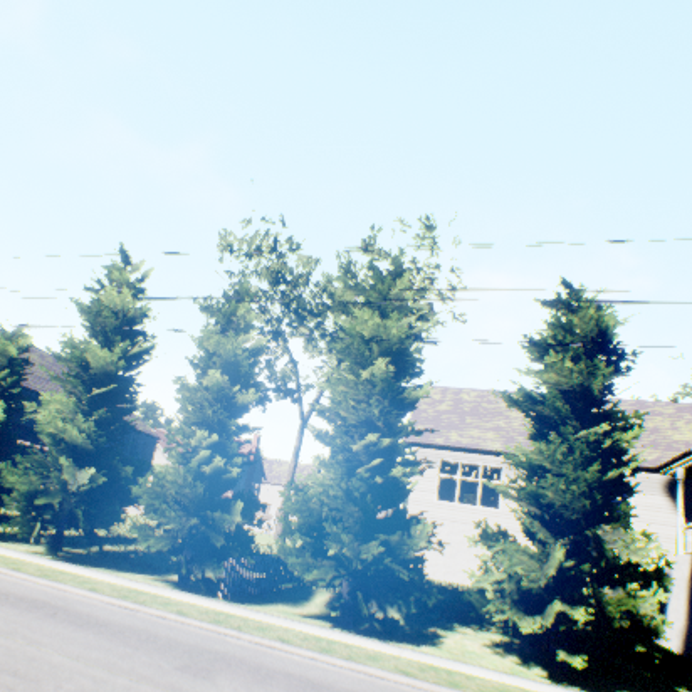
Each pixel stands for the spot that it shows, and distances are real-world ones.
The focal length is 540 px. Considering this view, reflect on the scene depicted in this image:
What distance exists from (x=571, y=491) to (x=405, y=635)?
236 inches

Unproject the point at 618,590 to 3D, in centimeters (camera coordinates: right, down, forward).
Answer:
(647, 596, 1353)

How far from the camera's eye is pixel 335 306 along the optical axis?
35336 millimetres

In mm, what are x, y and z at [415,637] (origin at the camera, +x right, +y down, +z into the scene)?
(1896, 8173, 14742)

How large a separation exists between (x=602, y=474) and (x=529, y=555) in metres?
2.99

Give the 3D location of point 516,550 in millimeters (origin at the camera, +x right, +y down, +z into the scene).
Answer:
(4299, 5321, 14174)

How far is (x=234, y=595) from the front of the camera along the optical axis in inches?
626

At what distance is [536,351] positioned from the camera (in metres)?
16.6

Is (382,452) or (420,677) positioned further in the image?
(382,452)

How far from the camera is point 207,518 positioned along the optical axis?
1707 cm

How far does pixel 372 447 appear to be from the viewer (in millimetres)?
15667

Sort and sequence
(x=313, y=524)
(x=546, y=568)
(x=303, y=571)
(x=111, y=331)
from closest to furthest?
(x=546, y=568)
(x=303, y=571)
(x=313, y=524)
(x=111, y=331)

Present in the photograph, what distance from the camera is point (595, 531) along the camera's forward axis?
13.7m

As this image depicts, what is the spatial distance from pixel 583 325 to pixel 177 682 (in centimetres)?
1358

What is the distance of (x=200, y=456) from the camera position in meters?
16.8

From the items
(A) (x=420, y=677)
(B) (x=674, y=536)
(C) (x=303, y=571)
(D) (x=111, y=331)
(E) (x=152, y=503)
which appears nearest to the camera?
(A) (x=420, y=677)

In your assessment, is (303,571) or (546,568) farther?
(303,571)

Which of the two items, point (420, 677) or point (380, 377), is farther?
point (380, 377)

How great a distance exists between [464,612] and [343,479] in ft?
20.8

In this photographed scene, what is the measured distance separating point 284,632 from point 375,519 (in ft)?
14.6

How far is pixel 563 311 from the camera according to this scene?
55.2 ft

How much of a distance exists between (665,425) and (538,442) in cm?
1423

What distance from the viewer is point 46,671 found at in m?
6.70
